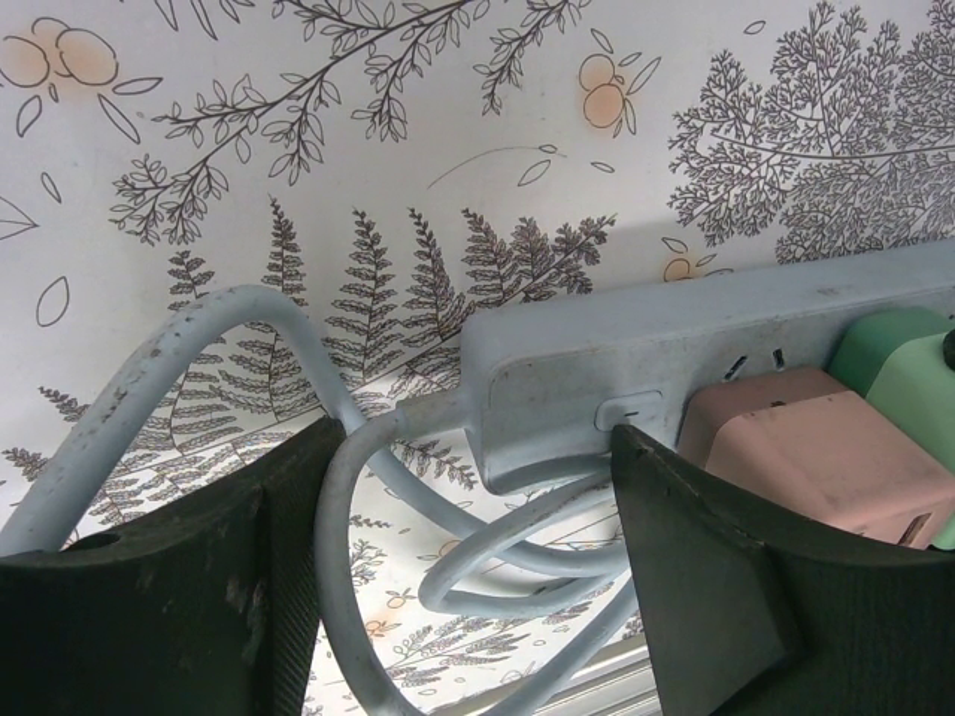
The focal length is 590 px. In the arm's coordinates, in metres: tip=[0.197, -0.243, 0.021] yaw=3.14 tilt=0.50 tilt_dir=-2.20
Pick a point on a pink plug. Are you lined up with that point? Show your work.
Pink plug: pixel (813, 448)
Where the gripper would land: (476, 432)
Gap right in the picture ≈ 0.066 m
Gap up in the picture ≈ 0.007 m, ignoring height (the point only appears below the landing spot because of the viewpoint)
Picture right, in the arm's axes = (cos(yaw), sin(yaw)) = (cos(3.14), sin(3.14)) = (-1.000, 0.002)
Picture up, in the arm's axes = (-sin(yaw), cos(yaw)) = (-0.002, -1.000)
Move = gap right × picture right + gap up × picture up = 0.066 × (-1.000, 0.002) + 0.007 × (-0.002, -1.000) = (-0.066, -0.007) m
New position = tip + move = (0.197, -0.243) + (-0.066, -0.007) = (0.131, -0.250) m
Distance to move = √((-0.066)² + (-0.007)²) = 0.066 m
Lined up (within 0.02 m)? 0.066 ≥ 0.02, so no
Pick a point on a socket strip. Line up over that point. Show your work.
Socket strip: pixel (599, 367)
Where the gripper would land: (476, 432)
Gap right in the picture ≈ 0.026 m
Gap up in the picture ≈ 0.021 m
Picture right, in the arm's axes = (cos(yaw), sin(yaw)) = (cos(3.14), sin(3.14)) = (-1.000, 0.002)
Picture up, in the arm's axes = (-sin(yaw), cos(yaw)) = (-0.002, -1.000)
Move = gap right × picture right + gap up × picture up = 0.026 × (-1.000, 0.002) + 0.021 × (-0.002, -1.000) = (-0.026, -0.021) m
New position = tip + move = (0.197, -0.243) + (-0.026, -0.021) = (0.171, -0.264) m
Distance to move = √((-0.026)² + (-0.021)²) = 0.033 m
Lined up before the move (within 0.02 m)? 0.033 ≥ 0.02, so no
